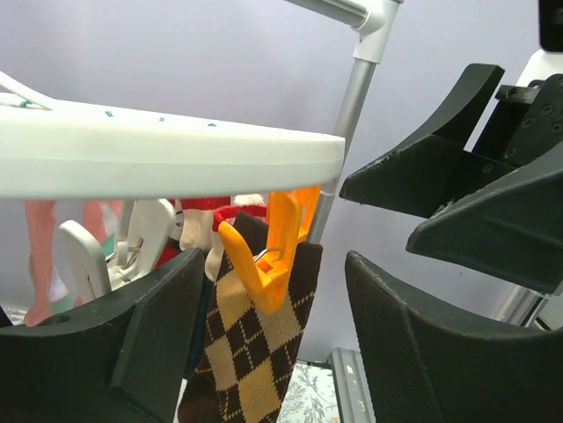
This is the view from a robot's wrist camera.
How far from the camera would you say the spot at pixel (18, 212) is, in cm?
58.0 centimeters.
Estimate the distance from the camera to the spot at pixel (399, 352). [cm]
8.1 centimeters.
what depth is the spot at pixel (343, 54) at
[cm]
45.1 centimeters.
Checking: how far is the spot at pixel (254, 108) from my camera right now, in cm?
48.1 centimeters.
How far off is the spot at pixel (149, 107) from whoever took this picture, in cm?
49.8 centimeters.
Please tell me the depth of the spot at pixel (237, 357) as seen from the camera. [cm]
24.0 centimeters.
